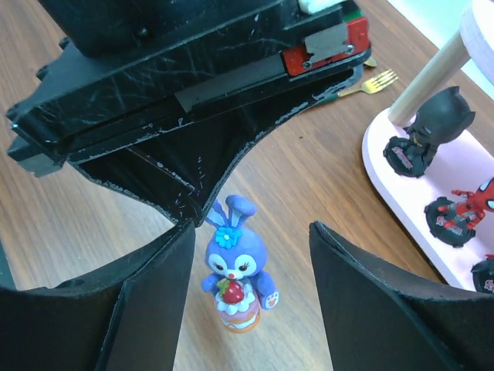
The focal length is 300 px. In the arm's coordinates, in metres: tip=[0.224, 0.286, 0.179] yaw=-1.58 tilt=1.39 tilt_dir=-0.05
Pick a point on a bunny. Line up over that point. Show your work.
Bunny: at (235, 251)
Spot straight below the gripper: (250, 226)
Offset right in the picture ≈ -0.004 m
Offset up in the picture ≈ -0.005 m
Picture right, in the arm's axes = (cos(yaw), sin(yaw)) = (cos(-1.58), sin(-1.58)) = (-0.009, -1.000)
Picture up, in the arm's axes = (-sin(yaw), cos(yaw)) = (1.000, -0.009)
Move = offset right × picture right + offset up × picture up = -0.004 × (-0.009, -1.000) + (-0.005) × (1.000, -0.009) = (-0.005, 0.004) m
New position = tip + move = (0.224, 0.286) + (-0.005, 0.004) = (0.219, 0.290) m
Distance to move = √((-0.005)² + 0.004²) = 0.006 m
Already lined up (within 0.02 m)? 0.006 < 0.02, so yes
